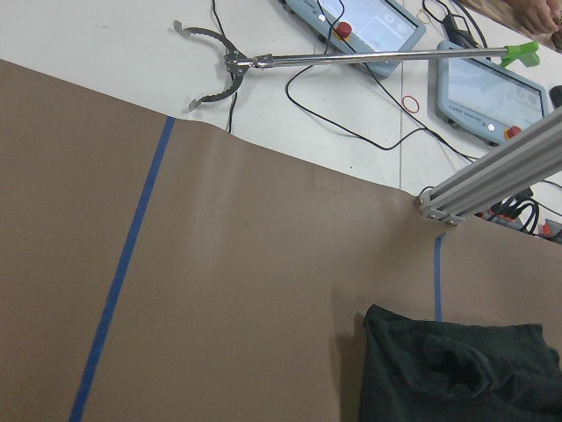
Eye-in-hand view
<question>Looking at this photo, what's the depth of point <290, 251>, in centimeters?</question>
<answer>The camera is 50.3 cm from point <290, 251>.</answer>
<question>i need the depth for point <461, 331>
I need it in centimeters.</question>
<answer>Somewhere near 53.5 cm.</answer>
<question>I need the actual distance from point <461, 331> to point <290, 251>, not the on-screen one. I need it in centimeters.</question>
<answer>approx 25.2 cm</answer>
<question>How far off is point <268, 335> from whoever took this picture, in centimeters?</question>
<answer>It's 45.4 cm away.</answer>
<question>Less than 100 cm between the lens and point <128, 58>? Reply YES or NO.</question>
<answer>YES</answer>
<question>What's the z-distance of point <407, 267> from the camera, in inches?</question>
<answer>Its depth is about 21.7 in.</answer>
